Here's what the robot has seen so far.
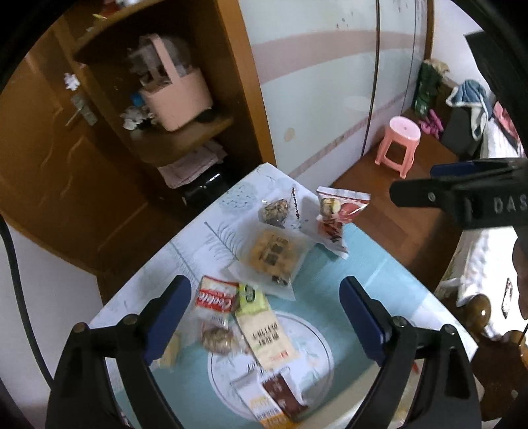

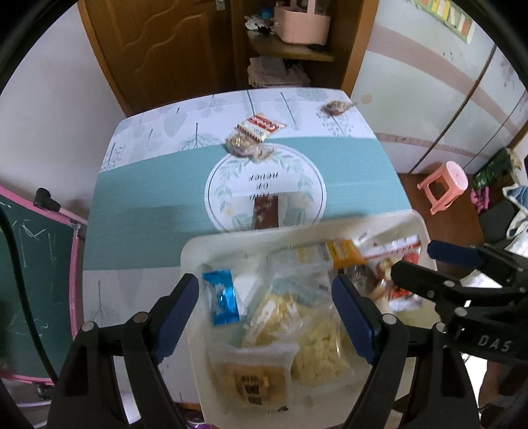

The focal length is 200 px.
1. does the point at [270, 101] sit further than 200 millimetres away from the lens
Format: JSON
{"value": true}
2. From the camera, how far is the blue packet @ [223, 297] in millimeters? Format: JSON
{"value_mm": 236}
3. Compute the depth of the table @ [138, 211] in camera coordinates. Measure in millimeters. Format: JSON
{"value_mm": 315}
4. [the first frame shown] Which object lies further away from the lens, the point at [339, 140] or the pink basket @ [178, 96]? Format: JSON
{"value": "point at [339, 140]"}
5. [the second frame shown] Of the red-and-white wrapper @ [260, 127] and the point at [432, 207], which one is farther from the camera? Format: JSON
{"value": "point at [432, 207]"}
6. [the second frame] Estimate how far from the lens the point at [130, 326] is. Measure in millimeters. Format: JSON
{"value_mm": 64}
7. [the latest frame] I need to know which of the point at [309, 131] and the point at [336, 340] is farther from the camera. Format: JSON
{"value": "point at [309, 131]"}
